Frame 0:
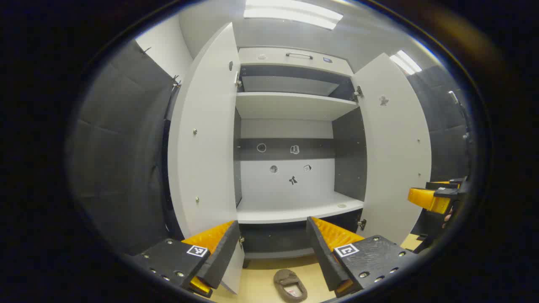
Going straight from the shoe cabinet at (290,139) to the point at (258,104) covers 26 centimetres.
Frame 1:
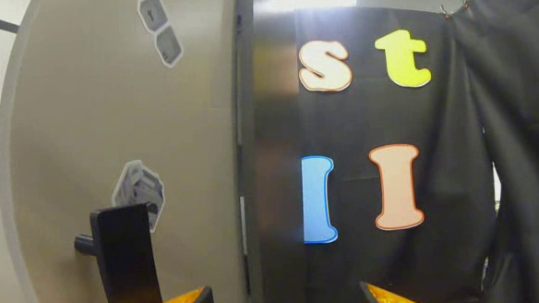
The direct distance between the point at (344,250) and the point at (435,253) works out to 33 centimetres.
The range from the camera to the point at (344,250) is 89 centimetres.
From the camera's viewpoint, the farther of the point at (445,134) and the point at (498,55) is the point at (445,134).
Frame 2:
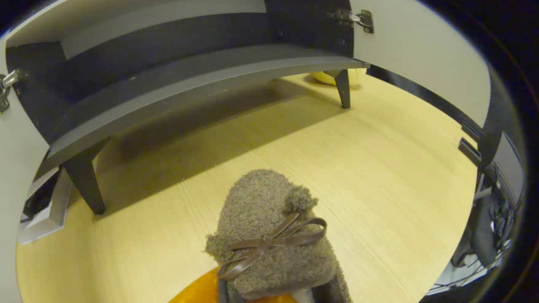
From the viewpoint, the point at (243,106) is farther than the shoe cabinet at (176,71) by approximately 14 centimetres.
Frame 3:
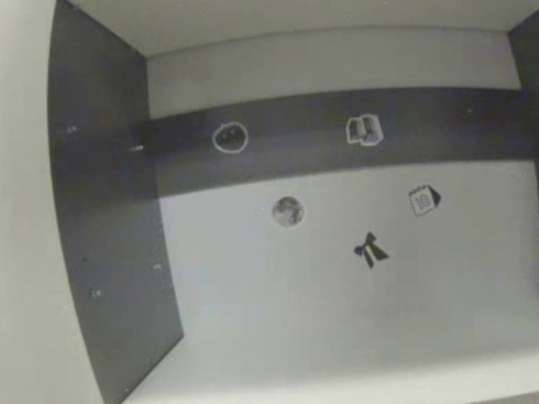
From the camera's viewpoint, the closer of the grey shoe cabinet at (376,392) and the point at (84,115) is the grey shoe cabinet at (376,392).
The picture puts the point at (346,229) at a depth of 55 centimetres.
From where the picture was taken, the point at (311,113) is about 56 centimetres away.
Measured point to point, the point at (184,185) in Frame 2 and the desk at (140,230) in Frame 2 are 8 centimetres apart.
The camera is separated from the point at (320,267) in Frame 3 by 55 centimetres.
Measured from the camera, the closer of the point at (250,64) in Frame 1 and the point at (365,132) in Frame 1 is the point at (250,64) in Frame 1.
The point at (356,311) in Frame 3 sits 54 centimetres from the camera.
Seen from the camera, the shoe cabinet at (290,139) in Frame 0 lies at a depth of 68 centimetres.
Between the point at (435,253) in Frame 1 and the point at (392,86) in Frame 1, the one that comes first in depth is the point at (435,253) in Frame 1.
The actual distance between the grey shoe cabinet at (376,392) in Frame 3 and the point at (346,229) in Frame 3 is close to 29 centimetres.
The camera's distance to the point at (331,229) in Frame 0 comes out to 11 centimetres.
